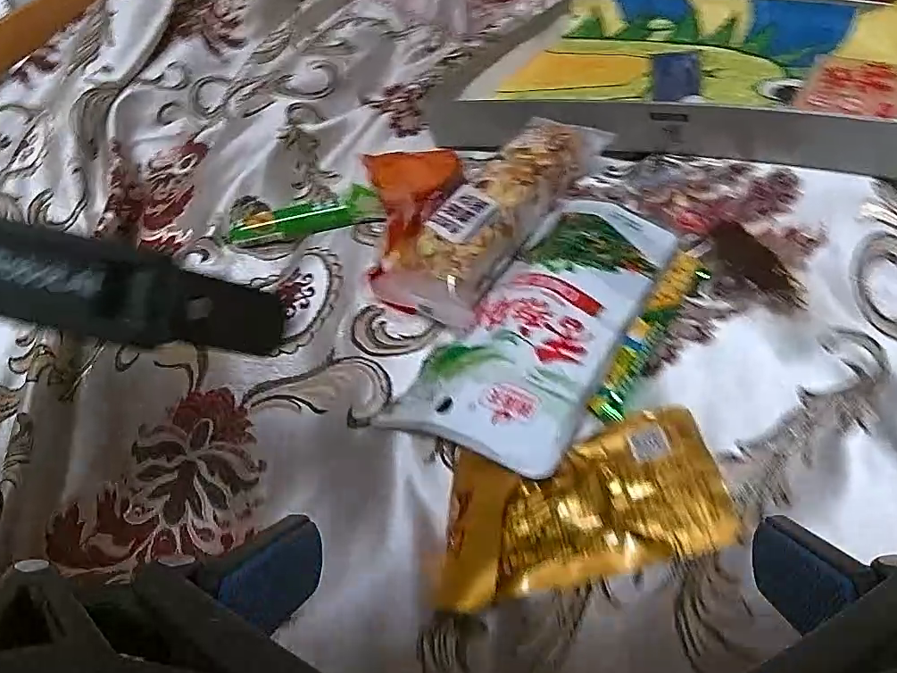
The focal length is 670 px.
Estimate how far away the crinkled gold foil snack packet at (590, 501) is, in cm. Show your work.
True span ≈ 9.8 cm
Opposite edges: (449, 535), (718, 471)
Apparent span = √((718 - 449)² + (535 - 471)²) = 277 px
Distance = focal length · true span / apparent span = 670 · 9.8 / 277 = 23.7 cm
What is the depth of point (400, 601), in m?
0.221
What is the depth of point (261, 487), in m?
0.256
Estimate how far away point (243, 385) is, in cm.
29.2
